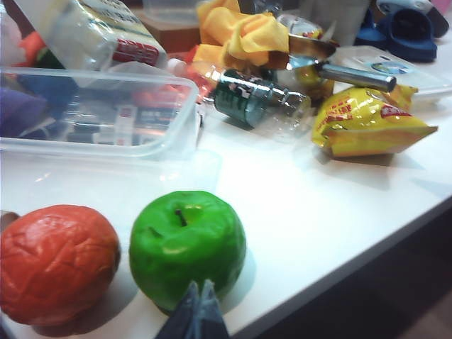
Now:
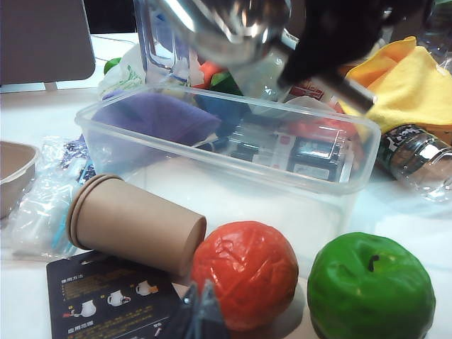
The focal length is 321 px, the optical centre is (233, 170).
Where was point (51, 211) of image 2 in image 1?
out of view
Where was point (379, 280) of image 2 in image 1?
[183, 233]
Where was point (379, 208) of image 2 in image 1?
[223, 164]
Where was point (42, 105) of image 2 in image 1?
out of view
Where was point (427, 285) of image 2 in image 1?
[231, 226]
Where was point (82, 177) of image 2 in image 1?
out of view
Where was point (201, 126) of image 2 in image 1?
[18, 111]
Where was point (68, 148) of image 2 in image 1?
out of view
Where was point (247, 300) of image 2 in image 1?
[48, 292]
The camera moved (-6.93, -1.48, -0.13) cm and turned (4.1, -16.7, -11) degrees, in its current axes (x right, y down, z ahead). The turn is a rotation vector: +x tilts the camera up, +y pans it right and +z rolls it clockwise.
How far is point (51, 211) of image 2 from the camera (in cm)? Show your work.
Match in image 1: out of view, so can't triangulate
Depth: about 30.2 cm
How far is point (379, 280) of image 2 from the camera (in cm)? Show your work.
Match in image 1: (183, 233)
Lens distortion: small
With the camera's turn undone = (183, 233) rotated by (-4.1, 16.7, 11) degrees = (263, 255)
Disparity in x = 263 - 379 = -116 px
Pixels from centre = 263 - 233 = 30 px
Depth = (focal length * move right - pixels from centre * move ahead) / disparity = (321 * (-6.93) - 30 * (-0.13)) / (-116) = (-2224.53 - (-3.9)) / (-116) = -2220.63 / (-116) = 19.1 cm
